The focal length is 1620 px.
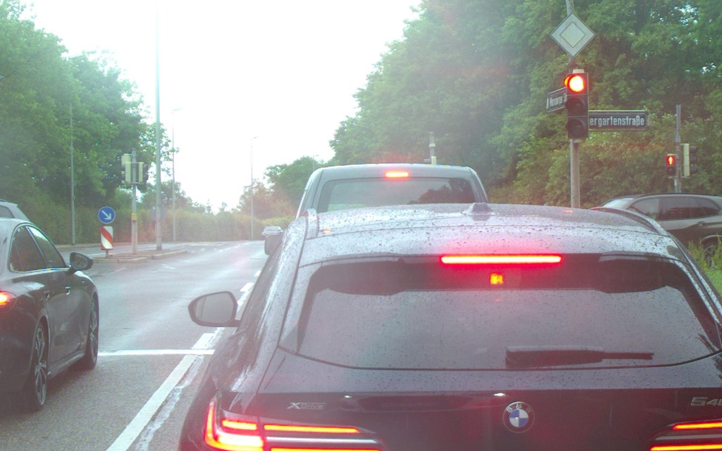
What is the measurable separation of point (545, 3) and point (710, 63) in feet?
24.4

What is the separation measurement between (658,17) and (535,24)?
15.3ft

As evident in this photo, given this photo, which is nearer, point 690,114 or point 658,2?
point 690,114

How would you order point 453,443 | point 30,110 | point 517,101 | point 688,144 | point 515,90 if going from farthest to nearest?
point 30,110 > point 517,101 > point 515,90 > point 688,144 > point 453,443

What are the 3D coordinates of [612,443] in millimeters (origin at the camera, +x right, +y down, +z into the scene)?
(644, 555, 4148)

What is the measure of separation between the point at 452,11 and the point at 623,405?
211 feet

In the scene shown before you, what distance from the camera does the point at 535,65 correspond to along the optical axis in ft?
224

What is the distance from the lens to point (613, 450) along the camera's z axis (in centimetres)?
415

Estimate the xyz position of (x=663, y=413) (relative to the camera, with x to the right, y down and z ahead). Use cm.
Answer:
(77, 48, 412)

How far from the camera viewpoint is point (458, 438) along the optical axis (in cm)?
418

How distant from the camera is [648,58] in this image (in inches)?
2280

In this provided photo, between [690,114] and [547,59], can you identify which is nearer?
[690,114]

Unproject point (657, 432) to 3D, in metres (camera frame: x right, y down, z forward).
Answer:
(0.74, 0.51, 4.04)

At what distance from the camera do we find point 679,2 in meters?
62.1

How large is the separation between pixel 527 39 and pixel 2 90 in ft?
90.1

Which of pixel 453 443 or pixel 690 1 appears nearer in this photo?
pixel 453 443

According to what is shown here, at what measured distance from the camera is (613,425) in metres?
4.14

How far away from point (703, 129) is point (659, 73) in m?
8.59

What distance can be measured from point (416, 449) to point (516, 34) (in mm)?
60931

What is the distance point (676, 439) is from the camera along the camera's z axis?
13.5 feet

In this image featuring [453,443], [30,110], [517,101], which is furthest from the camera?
[30,110]

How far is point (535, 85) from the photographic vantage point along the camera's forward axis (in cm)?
6436

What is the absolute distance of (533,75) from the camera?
63.7 meters
